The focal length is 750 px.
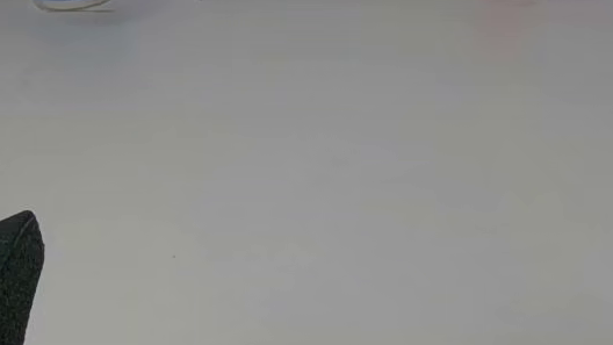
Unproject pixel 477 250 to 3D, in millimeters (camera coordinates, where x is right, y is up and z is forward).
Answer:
(72, -33, 319)

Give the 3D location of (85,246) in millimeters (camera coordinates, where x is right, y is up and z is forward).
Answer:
(-96, -33, 322)

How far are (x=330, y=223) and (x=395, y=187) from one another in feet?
0.134

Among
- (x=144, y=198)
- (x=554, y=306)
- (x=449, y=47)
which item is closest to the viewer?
(x=554, y=306)

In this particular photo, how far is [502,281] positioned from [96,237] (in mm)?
174

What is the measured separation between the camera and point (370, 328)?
28.3 cm

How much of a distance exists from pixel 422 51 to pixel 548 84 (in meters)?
0.077

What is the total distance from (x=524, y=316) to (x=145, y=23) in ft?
1.070

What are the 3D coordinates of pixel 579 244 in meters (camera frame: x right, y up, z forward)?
(0.116, -0.031, 0.321)

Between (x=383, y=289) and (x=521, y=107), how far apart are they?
16.2cm

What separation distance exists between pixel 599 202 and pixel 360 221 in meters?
0.109

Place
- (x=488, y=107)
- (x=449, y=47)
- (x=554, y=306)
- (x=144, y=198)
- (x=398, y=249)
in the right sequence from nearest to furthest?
(x=554, y=306) → (x=398, y=249) → (x=144, y=198) → (x=488, y=107) → (x=449, y=47)

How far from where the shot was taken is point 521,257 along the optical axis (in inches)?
12.38

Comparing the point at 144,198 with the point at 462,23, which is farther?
the point at 462,23

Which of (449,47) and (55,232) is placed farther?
(449,47)

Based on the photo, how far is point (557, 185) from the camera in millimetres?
355

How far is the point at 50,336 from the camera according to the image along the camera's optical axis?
0.280 m

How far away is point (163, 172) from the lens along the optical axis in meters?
0.365

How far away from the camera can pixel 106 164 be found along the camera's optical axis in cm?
37.1

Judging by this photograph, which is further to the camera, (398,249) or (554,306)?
(398,249)

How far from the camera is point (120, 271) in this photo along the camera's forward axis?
30.9 cm

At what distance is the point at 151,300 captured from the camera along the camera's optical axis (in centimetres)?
29.5

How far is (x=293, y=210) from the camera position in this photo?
34.0cm
